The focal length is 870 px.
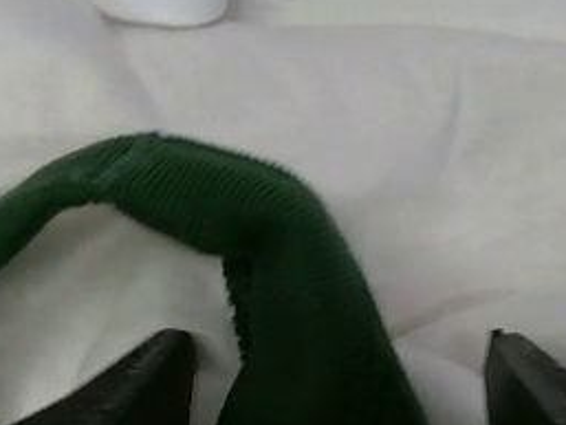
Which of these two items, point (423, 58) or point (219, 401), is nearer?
point (219, 401)

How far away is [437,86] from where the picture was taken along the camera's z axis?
18.9 cm

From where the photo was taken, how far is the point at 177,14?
0.19 meters

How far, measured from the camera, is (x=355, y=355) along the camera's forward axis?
5.13 inches

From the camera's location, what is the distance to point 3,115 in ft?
0.54

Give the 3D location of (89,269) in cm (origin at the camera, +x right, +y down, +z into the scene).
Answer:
(-3.2, 1.0, 14.6)

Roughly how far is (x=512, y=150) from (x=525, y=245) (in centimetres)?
2.2

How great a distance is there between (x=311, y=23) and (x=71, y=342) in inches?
3.97

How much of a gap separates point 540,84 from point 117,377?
0.394ft

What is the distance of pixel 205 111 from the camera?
0.574 feet

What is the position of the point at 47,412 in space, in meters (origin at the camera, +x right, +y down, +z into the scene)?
(-0.028, 0.024, 0.106)

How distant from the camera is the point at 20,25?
0.17 metres

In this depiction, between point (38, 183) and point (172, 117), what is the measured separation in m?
0.05

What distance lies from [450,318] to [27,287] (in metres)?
0.09

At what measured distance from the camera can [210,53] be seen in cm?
18.5

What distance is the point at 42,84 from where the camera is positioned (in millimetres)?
165

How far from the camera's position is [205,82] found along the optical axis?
0.589ft

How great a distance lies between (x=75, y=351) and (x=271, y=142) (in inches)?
2.26

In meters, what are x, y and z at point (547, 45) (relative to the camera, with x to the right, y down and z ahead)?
(0.061, -0.038, 0.196)
